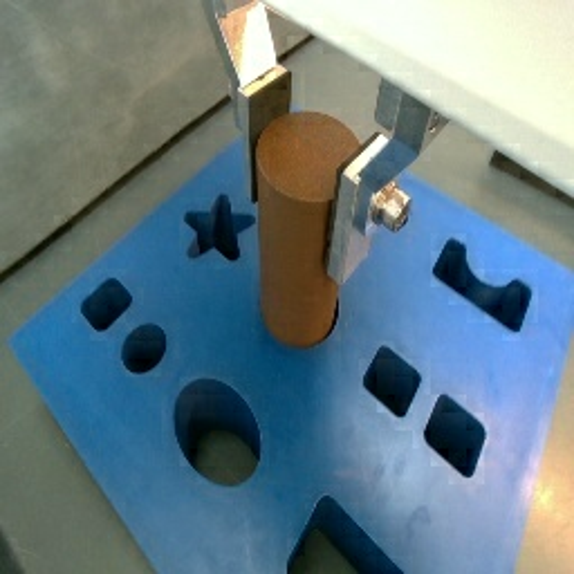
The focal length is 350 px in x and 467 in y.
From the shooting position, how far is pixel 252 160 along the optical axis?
0.145 m

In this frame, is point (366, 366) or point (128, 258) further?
point (128, 258)

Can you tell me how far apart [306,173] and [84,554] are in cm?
18.0

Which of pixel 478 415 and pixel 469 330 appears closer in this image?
pixel 478 415

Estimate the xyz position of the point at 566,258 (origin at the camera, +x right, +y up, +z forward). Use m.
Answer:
(0.228, 0.018, 0.277)

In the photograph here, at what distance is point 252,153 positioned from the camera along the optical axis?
0.473 feet

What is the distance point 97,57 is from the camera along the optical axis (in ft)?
0.989

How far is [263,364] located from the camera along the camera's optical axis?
0.174 meters

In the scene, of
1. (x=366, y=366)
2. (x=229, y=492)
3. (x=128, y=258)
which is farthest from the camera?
(x=128, y=258)

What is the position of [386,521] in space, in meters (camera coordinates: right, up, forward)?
(0.043, -0.070, 0.141)

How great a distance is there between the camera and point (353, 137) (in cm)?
13.9

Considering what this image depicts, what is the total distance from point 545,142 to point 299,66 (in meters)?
0.407

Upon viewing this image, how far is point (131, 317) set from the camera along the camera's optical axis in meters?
0.187

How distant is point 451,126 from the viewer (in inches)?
14.45

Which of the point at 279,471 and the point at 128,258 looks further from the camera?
the point at 128,258

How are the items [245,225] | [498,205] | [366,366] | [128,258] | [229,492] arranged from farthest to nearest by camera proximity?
[498,205]
[245,225]
[128,258]
[366,366]
[229,492]

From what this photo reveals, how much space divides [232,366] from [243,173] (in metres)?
0.114

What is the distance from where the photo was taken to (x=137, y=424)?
6.26 inches

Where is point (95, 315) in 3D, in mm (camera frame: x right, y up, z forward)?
(-106, -11, 199)

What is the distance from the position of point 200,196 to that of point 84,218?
0.131m

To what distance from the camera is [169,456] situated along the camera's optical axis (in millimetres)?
153

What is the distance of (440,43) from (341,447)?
4.88 inches

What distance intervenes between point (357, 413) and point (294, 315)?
4.5 centimetres
